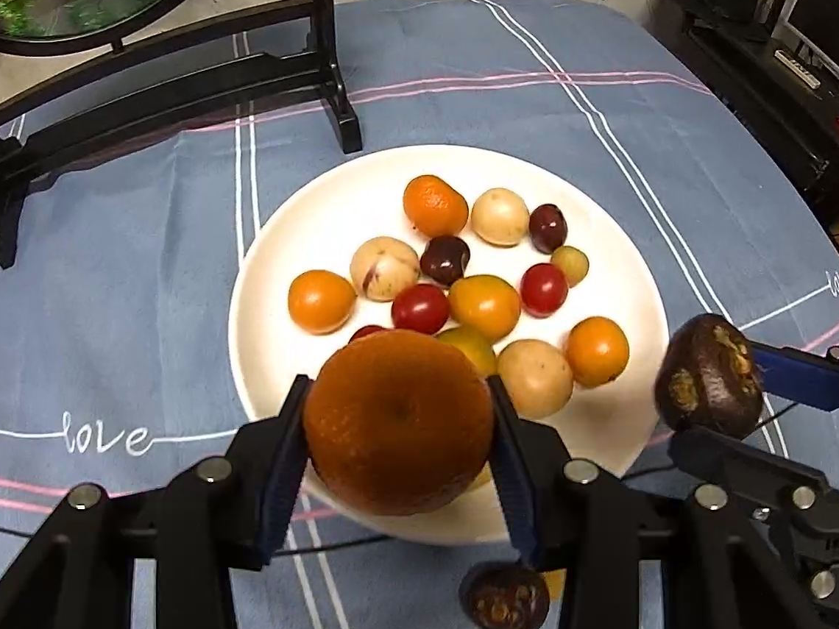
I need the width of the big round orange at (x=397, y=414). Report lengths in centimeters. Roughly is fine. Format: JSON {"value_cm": 4}
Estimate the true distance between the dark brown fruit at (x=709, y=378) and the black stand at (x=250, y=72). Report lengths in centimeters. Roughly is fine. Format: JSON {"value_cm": 38}
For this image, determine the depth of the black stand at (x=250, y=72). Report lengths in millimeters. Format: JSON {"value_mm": 347}
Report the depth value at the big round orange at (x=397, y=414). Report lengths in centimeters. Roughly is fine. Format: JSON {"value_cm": 9}
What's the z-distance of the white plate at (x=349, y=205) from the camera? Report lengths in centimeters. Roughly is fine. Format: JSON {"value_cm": 30}
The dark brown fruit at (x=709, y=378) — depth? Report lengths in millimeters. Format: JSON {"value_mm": 107}
